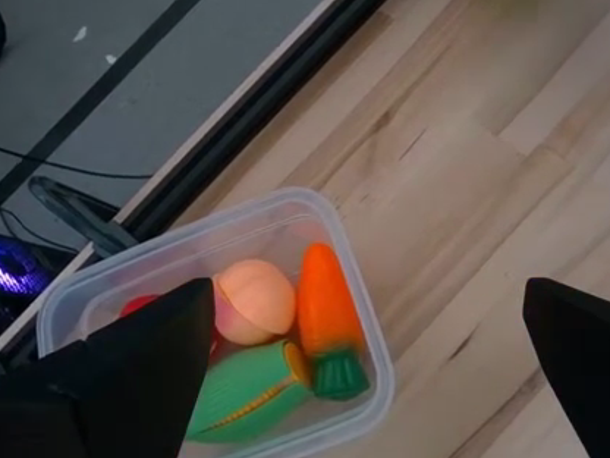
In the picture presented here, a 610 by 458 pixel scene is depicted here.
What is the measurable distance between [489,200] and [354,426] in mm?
168

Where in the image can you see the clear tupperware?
(296, 217)

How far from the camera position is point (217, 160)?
0.342 m

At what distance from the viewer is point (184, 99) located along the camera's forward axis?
1.403m

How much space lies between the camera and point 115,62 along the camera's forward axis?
59.37 inches

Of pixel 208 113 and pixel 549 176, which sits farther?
pixel 208 113

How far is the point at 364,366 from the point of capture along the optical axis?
0.283 meters

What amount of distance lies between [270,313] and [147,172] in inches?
47.12

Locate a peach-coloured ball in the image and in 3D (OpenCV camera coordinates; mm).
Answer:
(254, 298), at (-28, 40, 275)

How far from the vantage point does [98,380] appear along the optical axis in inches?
2.54

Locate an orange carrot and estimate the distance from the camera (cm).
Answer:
[326, 306], 27.3 cm

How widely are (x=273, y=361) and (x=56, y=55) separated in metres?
1.665

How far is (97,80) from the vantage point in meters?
1.508

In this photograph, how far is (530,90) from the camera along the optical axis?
1.004 feet

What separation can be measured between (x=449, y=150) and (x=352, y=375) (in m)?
0.158

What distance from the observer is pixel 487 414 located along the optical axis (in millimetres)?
268

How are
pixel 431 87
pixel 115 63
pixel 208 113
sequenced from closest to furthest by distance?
pixel 431 87
pixel 208 113
pixel 115 63

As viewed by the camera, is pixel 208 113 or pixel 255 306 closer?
pixel 255 306

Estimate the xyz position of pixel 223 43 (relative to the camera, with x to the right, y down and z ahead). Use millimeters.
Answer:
(-240, -553, 1418)

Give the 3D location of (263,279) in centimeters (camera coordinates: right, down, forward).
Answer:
(-2.4, 3.0, 28.1)
